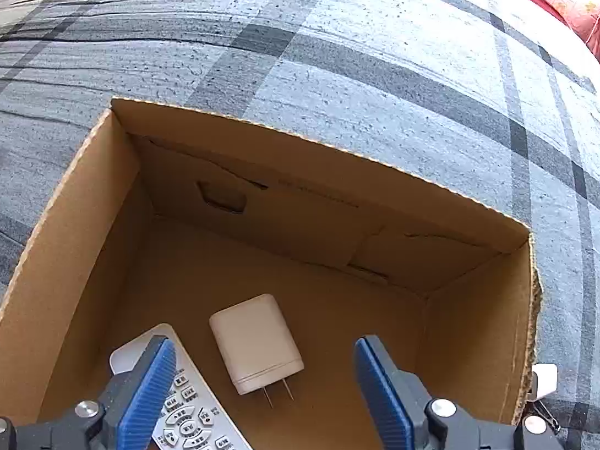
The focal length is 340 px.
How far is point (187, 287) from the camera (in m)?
0.222
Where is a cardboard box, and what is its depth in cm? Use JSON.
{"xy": [179, 215], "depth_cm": 22.9}
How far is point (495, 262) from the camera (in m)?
0.153
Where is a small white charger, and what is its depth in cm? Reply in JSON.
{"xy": [256, 344], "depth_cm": 18.7}
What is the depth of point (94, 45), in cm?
31.6
